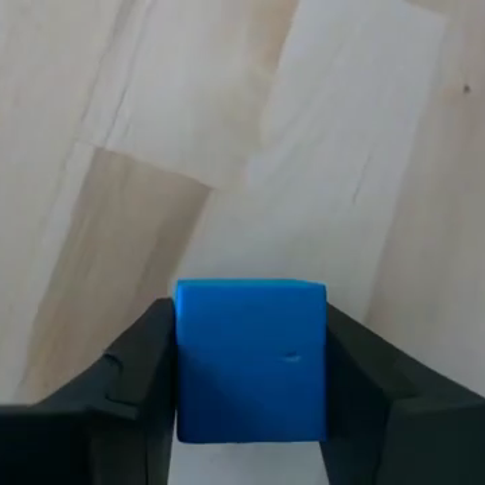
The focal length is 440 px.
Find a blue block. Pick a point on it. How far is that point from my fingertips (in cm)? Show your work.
Where the fingertips would meet: at (243, 323), depth ≈ 11.0 cm
Blue block: at (248, 321), depth ≈ 8.5 cm
Ahead = object depth - fingertip depth = 8.5 - 11.0 = -2.5 cm
Right of the fingertips ≈ -0.1 cm
Down from the fingertips ≈ -0.5 cm
Total distance = sqrt(ahead^2 + right^2 + down^2) = sqrt((-2.5)^2 + (-0.1)^2 + (-0.5)^2) = 2.6 cm
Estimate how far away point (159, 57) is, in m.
0.10
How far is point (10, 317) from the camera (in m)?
0.10
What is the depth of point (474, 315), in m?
0.11
